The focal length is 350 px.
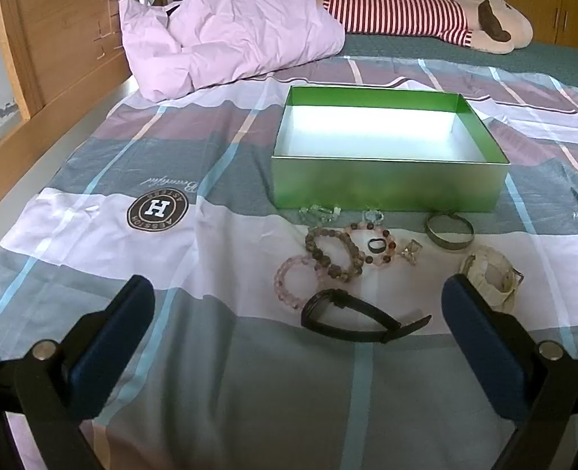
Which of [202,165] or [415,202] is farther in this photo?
[202,165]

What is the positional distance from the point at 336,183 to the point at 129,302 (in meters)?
0.306

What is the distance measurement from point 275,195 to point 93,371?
33.2 cm

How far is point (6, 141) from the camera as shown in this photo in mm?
381

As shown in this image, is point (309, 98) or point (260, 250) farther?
point (309, 98)

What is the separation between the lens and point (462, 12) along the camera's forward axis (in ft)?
2.944

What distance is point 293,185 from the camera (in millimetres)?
380

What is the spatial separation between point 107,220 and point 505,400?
0.436m

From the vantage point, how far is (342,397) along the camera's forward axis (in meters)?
0.248

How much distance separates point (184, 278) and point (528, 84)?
89.4cm

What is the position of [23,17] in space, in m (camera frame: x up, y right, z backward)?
(0.312, -0.424, -0.344)

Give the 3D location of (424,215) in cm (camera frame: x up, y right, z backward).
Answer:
(2.0, 15.8, -38.7)

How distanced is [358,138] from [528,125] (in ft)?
1.178

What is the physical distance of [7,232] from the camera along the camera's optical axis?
37.6 centimetres

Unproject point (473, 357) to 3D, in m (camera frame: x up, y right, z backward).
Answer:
(-0.036, 0.051, -0.085)

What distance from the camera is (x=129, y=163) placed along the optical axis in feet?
1.600

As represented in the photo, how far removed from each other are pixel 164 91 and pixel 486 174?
23.37 inches

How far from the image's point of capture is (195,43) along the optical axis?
2.191 feet

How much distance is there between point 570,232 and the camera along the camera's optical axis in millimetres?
339

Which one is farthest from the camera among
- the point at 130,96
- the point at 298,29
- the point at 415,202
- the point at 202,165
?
the point at 298,29

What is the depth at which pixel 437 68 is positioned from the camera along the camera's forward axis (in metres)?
0.743

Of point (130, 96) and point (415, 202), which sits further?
point (130, 96)

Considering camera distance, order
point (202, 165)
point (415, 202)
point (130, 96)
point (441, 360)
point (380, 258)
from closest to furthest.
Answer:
1. point (441, 360)
2. point (380, 258)
3. point (415, 202)
4. point (202, 165)
5. point (130, 96)
